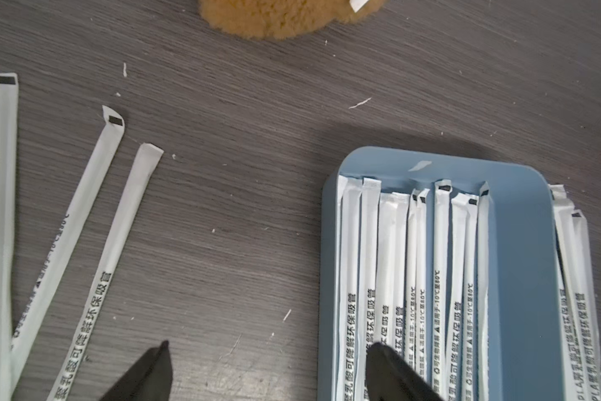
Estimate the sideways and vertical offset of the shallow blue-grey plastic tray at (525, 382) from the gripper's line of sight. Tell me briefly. Slide 21.2 centimetres right and 13.2 centimetres down.
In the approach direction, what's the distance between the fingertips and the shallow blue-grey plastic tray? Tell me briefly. I'd say 7.8 centimetres.
